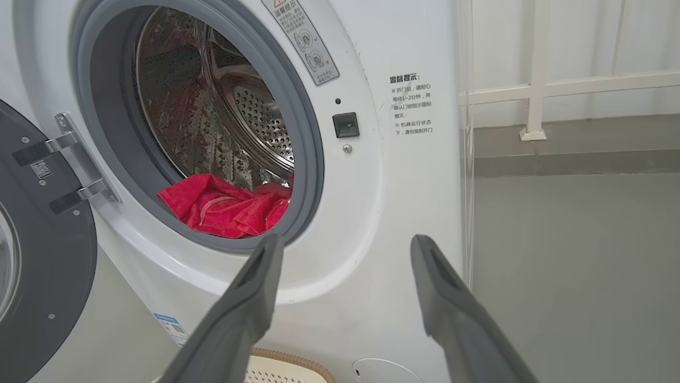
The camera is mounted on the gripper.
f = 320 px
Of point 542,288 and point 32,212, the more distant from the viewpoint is point 542,288.
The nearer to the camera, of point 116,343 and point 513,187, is point 116,343.
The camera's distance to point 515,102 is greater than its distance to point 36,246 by 22.3in.
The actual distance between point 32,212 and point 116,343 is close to 19.4in.
